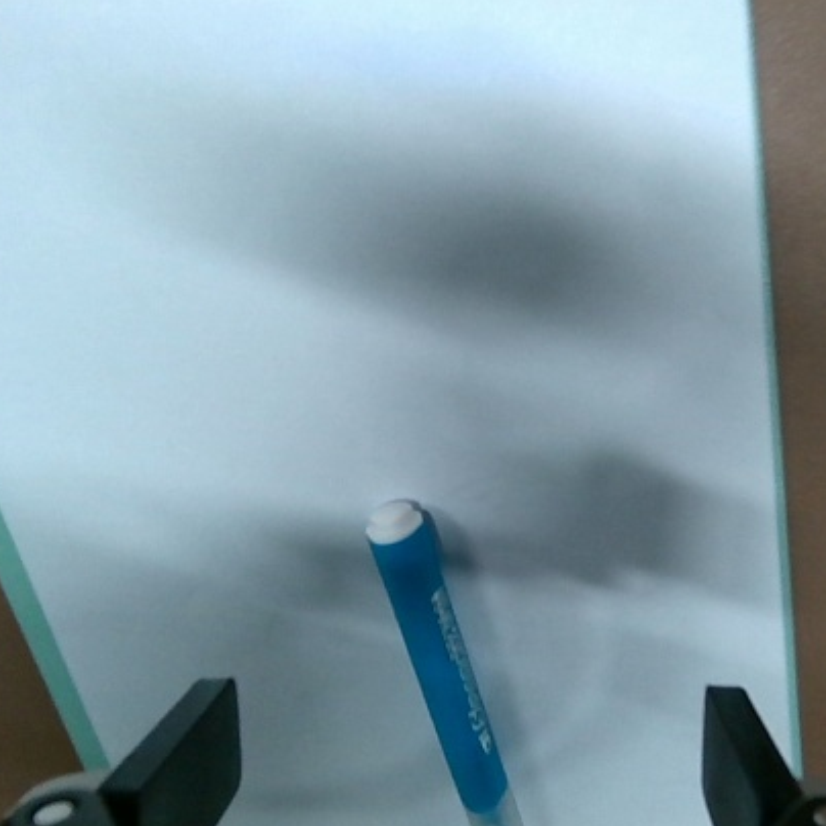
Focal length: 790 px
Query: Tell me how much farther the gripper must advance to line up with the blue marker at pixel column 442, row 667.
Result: 0.050 meters.
